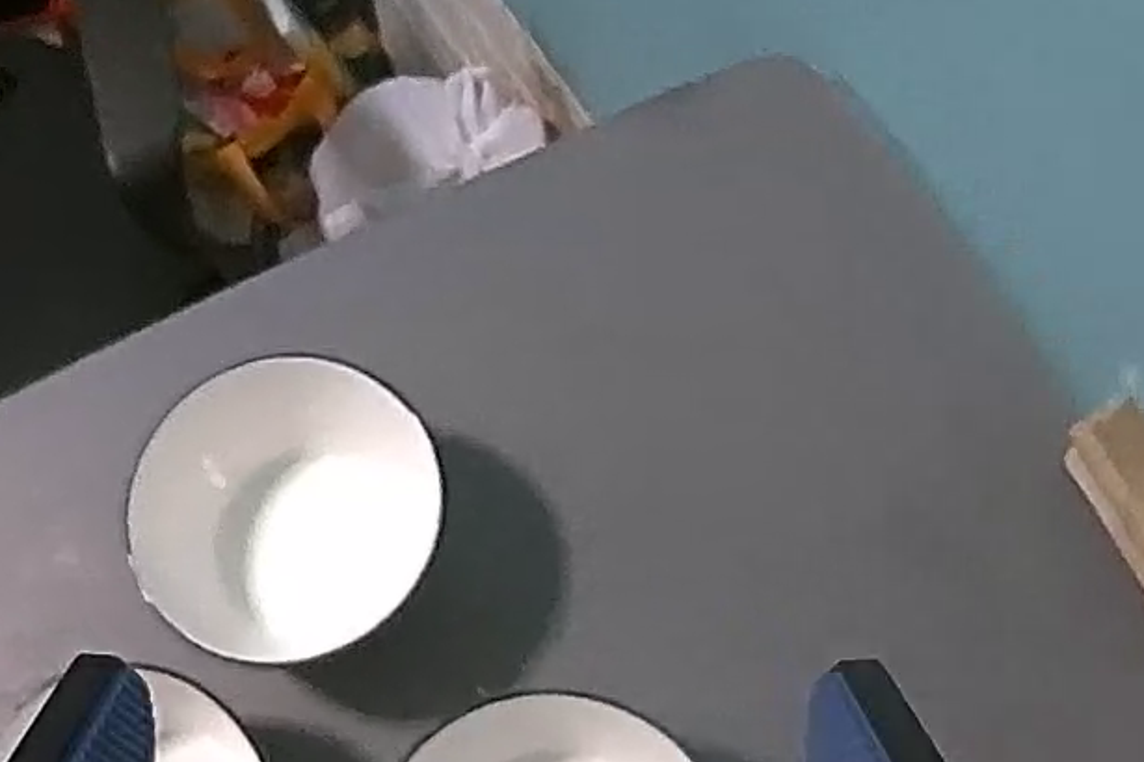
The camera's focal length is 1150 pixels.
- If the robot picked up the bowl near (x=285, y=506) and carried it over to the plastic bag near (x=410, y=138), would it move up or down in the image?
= up
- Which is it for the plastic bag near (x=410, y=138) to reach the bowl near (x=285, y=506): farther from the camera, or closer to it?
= closer
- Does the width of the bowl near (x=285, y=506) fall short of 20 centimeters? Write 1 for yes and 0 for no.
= 1
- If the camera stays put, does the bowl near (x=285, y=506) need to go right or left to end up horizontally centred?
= right
